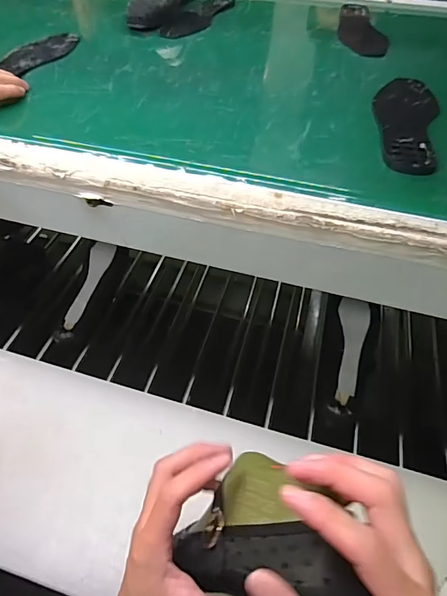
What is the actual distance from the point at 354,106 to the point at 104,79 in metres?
0.34

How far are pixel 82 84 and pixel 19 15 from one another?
14.10 inches

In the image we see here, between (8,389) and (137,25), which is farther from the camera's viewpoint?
(137,25)

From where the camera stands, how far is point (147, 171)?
1.386ft

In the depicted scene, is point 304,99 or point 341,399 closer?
point 304,99

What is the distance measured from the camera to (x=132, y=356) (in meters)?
0.72

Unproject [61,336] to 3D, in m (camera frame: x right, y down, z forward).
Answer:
(-0.269, 0.064, 0.704)

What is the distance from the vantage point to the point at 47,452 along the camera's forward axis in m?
0.54

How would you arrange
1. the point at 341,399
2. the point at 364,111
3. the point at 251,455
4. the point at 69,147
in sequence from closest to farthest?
1. the point at 251,455
2. the point at 69,147
3. the point at 364,111
4. the point at 341,399

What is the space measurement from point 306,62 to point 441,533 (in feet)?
2.20

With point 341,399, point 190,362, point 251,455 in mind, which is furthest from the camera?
point 190,362

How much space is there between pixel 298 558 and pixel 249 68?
610 millimetres

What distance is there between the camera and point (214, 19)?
0.76 m

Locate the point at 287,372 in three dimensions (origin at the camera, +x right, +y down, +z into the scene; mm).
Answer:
(102, 119, 710)

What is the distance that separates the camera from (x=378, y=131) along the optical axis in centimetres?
51.5

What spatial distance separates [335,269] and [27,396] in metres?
0.44

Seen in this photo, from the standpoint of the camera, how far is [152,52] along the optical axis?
0.65 m

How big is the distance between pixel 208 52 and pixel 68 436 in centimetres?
60.4

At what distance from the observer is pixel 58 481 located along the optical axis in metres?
0.53

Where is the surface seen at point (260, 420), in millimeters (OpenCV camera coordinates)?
(55, 184, 663)

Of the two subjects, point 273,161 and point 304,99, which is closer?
point 273,161

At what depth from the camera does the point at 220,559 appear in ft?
1.10

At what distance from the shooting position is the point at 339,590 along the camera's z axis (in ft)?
0.89
